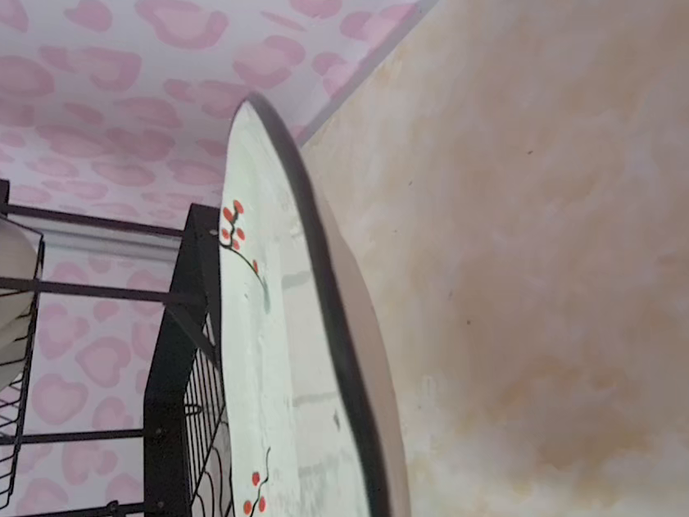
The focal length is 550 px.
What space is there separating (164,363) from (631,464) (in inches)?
24.28

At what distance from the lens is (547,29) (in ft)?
0.805

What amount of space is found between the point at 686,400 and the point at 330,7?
1.108 feet

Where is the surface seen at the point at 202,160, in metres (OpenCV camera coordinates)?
(-0.160, -0.105, 0.650)

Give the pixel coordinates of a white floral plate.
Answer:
(283, 373)

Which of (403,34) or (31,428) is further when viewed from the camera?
(31,428)

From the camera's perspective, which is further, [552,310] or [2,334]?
[2,334]

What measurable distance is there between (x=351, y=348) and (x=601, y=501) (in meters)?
0.153

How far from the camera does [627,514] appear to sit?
0.180 meters

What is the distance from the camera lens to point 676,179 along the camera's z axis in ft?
0.592

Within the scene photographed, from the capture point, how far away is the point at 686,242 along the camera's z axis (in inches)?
6.87

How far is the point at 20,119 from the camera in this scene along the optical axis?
0.584m

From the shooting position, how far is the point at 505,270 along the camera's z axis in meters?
0.250

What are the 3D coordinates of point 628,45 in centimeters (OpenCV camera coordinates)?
(10.9, -7.6, 20.5)

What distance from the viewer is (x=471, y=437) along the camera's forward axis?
257mm

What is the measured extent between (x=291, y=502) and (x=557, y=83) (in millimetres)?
192

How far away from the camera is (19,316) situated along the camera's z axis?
438 millimetres

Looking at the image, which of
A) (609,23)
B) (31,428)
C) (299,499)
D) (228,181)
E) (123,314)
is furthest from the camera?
(123,314)
